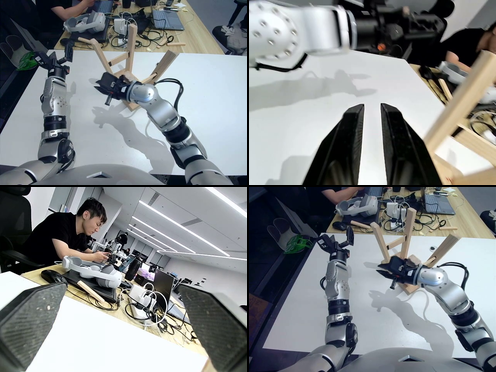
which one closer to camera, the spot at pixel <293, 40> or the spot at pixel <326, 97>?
I'd say the spot at pixel <293, 40>.

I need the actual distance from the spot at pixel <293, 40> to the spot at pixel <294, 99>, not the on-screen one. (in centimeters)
Estimated: 16.4cm.

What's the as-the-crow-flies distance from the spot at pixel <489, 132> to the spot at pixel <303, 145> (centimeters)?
Looks like 60.7cm.

